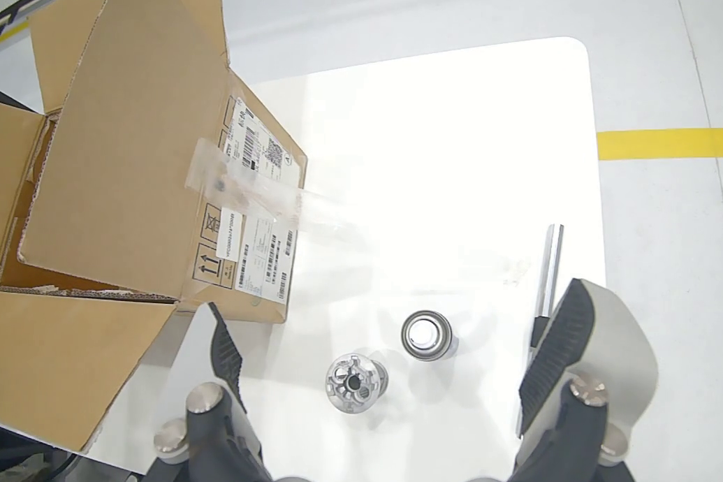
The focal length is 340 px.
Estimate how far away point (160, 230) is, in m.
0.249
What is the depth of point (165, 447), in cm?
7.7
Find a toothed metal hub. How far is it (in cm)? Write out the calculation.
Pixel: (353, 383)
Edges: (334, 405), (373, 360)
Span in the image = sqrt((373 - 334)^2 + (405 - 360)^2) = 60 px
Actual span: about 5.8 cm
Distance = focal length * actual span / span in the image = 340 * 5.8 / 60 = 32.9 cm
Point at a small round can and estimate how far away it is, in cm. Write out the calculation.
Pixel: (426, 335)
Edges: (418, 311), (434, 360)
Span in the image = sqrt((434 - 418)^2 + (360 - 311)^2) = 52 px
Actual span: about 4.2 cm
Distance = focal length * actual span / span in the image = 340 * 4.2 / 52 = 27.5 cm
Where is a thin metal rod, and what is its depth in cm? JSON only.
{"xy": [549, 271], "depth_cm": 36.0}
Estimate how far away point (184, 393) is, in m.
0.086
